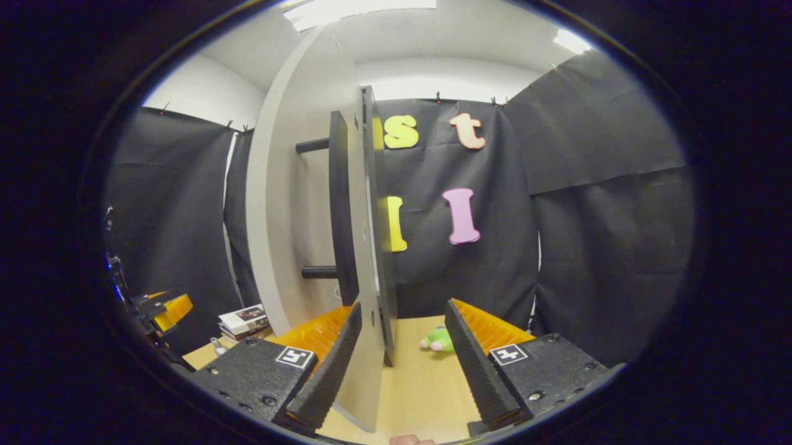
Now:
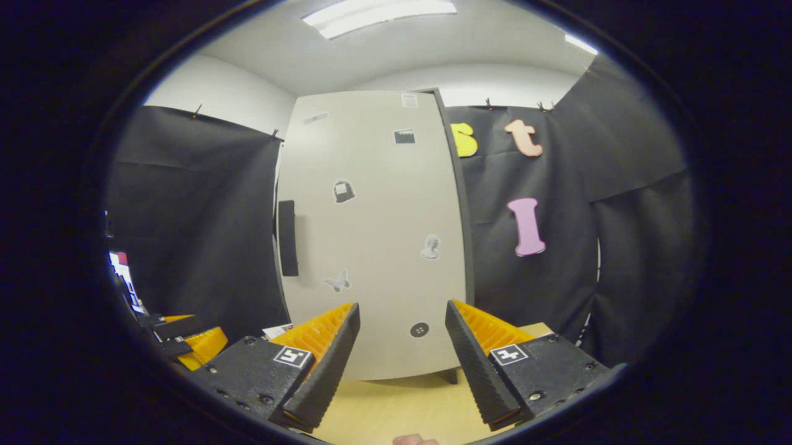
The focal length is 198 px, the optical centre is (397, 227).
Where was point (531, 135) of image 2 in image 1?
[475, 128]
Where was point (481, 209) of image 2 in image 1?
[417, 197]
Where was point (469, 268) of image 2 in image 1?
[377, 255]
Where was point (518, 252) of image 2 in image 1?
[452, 240]
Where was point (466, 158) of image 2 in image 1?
[405, 149]
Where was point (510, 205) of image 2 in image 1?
[444, 195]
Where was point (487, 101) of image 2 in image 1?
[437, 95]
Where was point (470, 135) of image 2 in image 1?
[413, 126]
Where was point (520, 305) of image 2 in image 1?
[456, 291]
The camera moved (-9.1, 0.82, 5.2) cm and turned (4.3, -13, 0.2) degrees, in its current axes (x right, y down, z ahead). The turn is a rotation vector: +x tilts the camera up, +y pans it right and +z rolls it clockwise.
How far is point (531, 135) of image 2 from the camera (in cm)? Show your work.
Match in image 1: (475, 128)
Lens distortion: too large to triangulate
Depth ≈ 77.6 cm
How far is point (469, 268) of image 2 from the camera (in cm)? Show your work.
Match in image 1: (377, 255)
Lens distortion: too large to triangulate
Depth ≈ 37.0 cm
